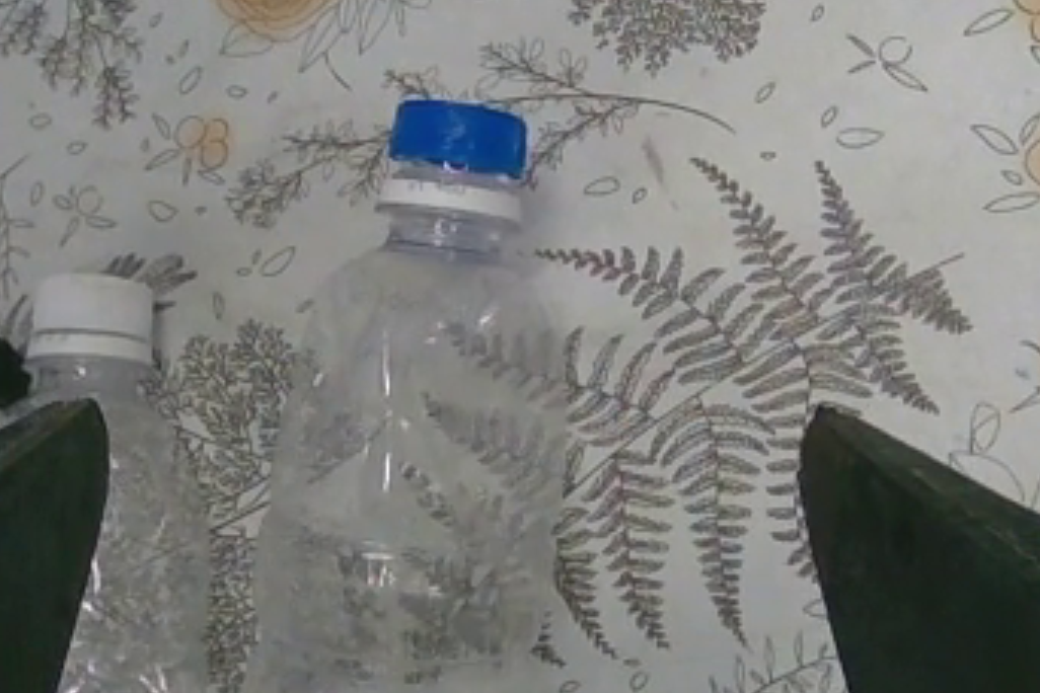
(1) With x increasing to the right across the image, is the x-coordinate of the blue cap at (439, 132) greater than that of the white bottle cap at (95, 314)?
[A] yes [B] no
Solution: A
(2) Scanning upward from the bottom edge of the image, which of the white bottle cap at (95, 314) or the blue cap at (439, 132) do you hit first?
[A] the blue cap [B] the white bottle cap
Solution: B
(3) Which direction, left or right as seen in the image, should the blue cap at (439, 132) be nudged to get it farther from the white bottle cap at (95, 314)?
[A] left [B] right
Solution: B
